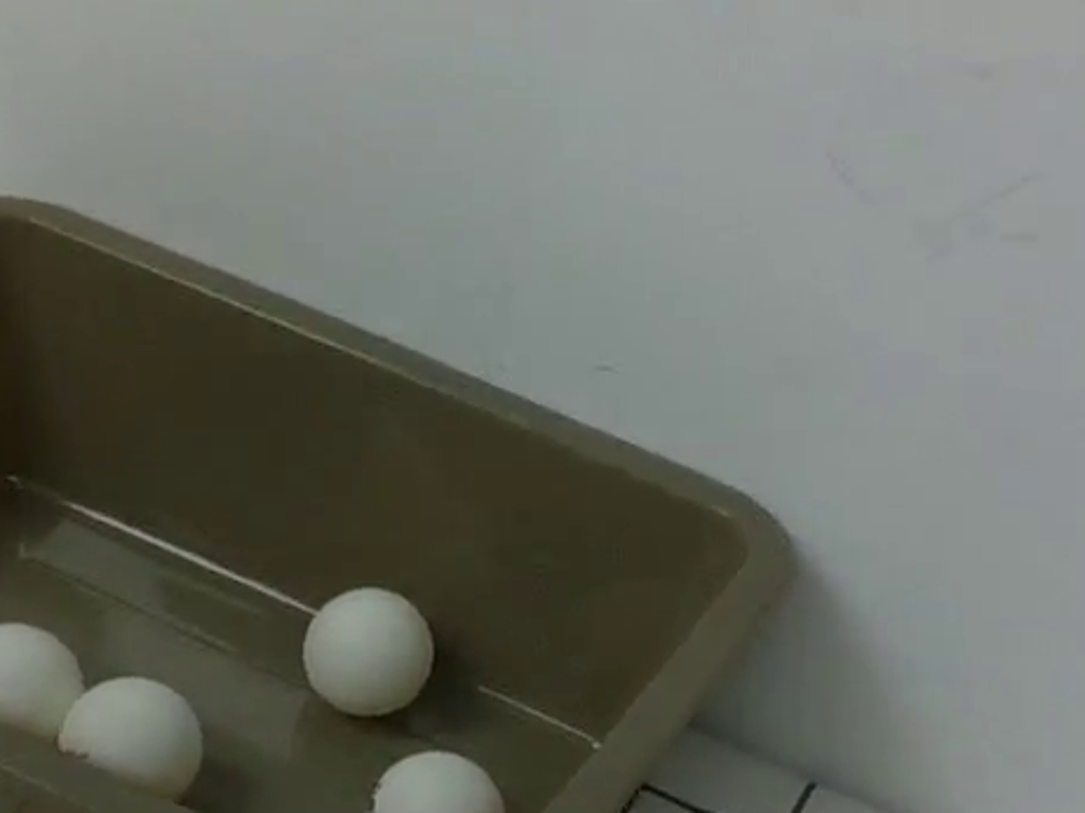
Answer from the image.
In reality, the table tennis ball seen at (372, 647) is 0.040 meters wide.
